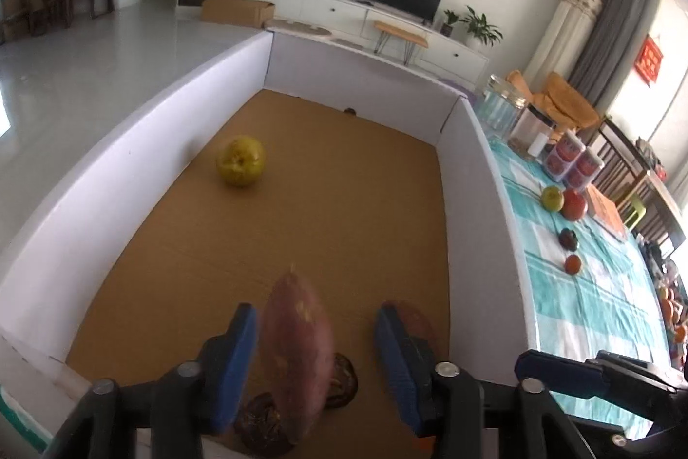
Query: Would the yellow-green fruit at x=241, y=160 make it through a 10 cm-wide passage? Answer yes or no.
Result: Yes.
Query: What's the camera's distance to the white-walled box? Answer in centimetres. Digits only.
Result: 25.9
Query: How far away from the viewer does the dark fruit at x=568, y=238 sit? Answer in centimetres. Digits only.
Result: 37.0
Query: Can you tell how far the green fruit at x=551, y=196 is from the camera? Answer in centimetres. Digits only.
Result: 41.2
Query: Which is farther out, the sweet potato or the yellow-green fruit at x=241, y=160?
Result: yellow-green fruit
